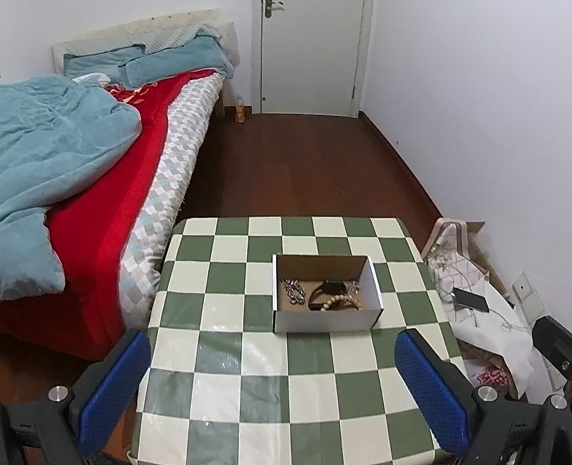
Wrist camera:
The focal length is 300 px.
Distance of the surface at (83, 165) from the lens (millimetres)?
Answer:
652 mm, roughly.
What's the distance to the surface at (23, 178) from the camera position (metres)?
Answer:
About 0.502 m.
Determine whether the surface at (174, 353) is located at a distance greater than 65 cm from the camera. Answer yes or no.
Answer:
No
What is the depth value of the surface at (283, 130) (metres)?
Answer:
It's 2.165 m away.
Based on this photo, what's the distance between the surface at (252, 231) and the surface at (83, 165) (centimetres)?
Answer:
Around 50.7 cm.
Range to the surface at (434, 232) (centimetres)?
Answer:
97.1 cm or so.
